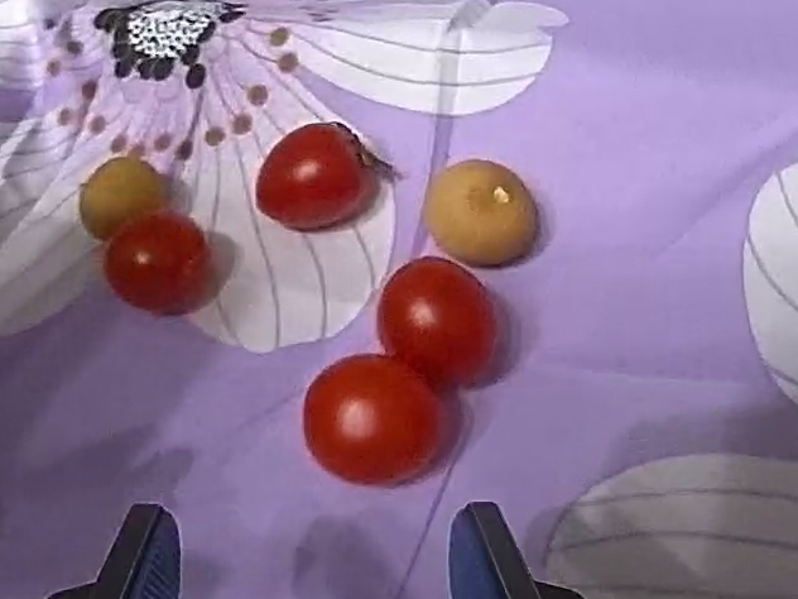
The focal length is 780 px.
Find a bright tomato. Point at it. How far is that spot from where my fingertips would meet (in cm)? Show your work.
Where the fingertips would meet: pixel (326, 536), depth ≈ 12.9 cm
Bright tomato: pixel (370, 411), depth ≈ 15.7 cm
Forward = object depth − fingertip depth = 15.7 − 12.9 = 2.8 cm
Right of the fingertips ≈ 0.9 cm
Down from the fingertips ≈ -1.9 cm
Distance = √(forward² + right² + down²) = √(2.8² + 0.9² + (-1.9)²) = 3.5 cm
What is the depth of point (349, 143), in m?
0.203
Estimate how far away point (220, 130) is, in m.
0.235
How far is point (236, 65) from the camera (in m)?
0.229
